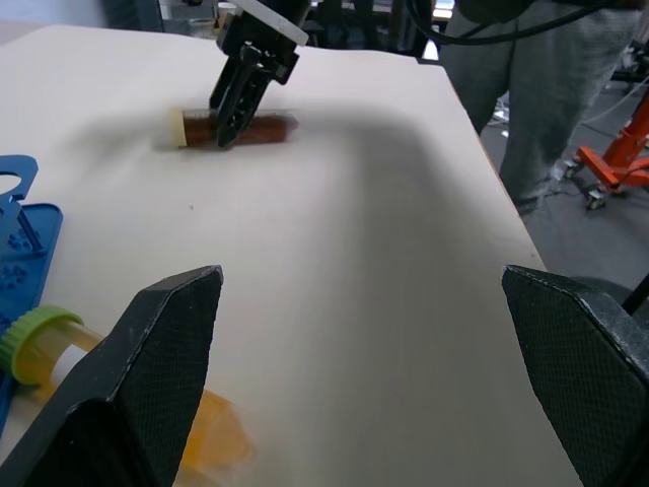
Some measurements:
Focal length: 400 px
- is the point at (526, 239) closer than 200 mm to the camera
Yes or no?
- No.
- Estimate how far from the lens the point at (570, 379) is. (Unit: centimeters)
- Roughly 7.3 cm.
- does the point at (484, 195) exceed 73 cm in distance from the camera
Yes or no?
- No.
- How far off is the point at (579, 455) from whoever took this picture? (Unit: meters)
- Roughly 0.070 m.
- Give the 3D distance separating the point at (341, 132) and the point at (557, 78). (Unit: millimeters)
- Roughly 628 mm.
